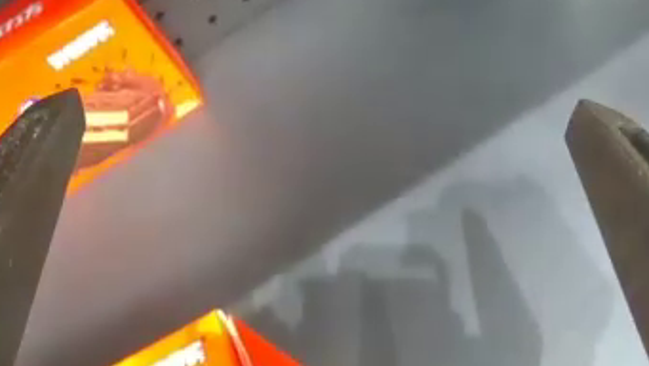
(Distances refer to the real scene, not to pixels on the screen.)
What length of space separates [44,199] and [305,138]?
0.233 m

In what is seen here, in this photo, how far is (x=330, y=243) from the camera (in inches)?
11.79

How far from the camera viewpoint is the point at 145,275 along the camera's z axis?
1.040ft

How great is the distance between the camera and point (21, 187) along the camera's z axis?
9.3 cm

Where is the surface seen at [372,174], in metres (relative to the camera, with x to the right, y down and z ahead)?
(0.023, -0.005, 0.311)

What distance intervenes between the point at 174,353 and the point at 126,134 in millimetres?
194

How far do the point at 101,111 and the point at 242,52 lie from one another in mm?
93

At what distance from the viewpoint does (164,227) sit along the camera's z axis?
1.076ft

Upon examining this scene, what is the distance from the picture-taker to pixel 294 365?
240 millimetres

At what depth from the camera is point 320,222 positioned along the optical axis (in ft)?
1.004

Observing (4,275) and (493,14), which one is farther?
(493,14)

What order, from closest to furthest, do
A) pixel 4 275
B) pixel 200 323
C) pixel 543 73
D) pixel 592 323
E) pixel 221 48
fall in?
1. pixel 4 275
2. pixel 200 323
3. pixel 592 323
4. pixel 543 73
5. pixel 221 48

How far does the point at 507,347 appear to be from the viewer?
258 mm

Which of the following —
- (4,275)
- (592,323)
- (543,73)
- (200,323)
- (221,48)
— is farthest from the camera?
(221,48)

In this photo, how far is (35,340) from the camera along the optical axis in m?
0.316

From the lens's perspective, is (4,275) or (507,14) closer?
(4,275)

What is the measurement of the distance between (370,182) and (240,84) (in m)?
0.104

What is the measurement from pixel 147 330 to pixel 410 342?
126 mm

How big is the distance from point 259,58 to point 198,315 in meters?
0.154

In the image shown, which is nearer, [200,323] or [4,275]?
[4,275]

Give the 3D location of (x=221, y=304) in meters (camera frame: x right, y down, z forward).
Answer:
(-0.049, 0.057, 0.299)

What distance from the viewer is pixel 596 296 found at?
25.8 centimetres

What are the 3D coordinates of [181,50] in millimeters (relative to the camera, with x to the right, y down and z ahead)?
(-87, -81, 372)
